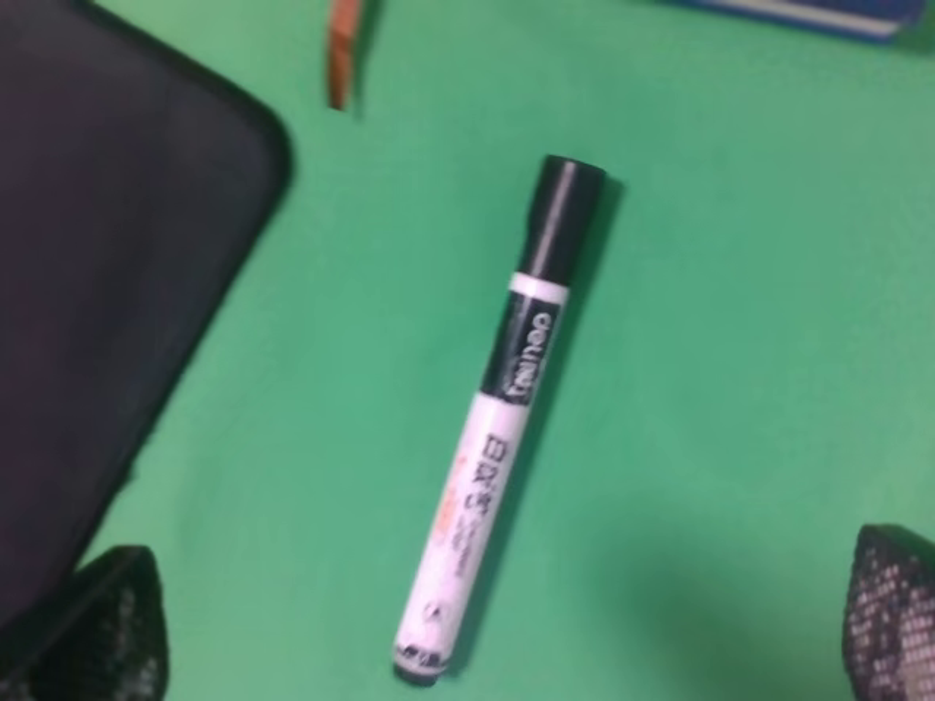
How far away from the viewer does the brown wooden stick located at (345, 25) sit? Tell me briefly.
24.5 centimeters, roughly.
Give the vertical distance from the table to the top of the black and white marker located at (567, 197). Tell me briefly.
Its top is 1.8 centimeters up.
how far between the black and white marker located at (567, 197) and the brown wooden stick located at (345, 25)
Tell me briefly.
Looks like 7.9 centimeters.
